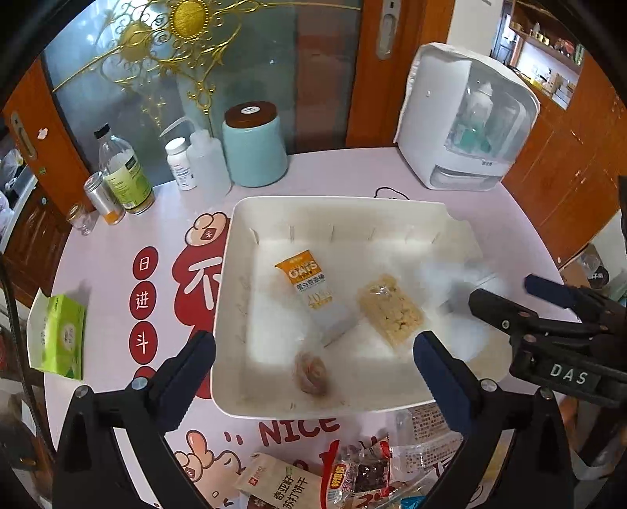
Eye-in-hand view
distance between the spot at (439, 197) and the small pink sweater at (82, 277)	Not in this picture
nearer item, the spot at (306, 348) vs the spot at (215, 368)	The spot at (215, 368)
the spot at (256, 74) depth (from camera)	33 centimetres
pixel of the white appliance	(463, 117)
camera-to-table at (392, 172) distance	45 centimetres
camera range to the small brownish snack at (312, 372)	26 centimetres
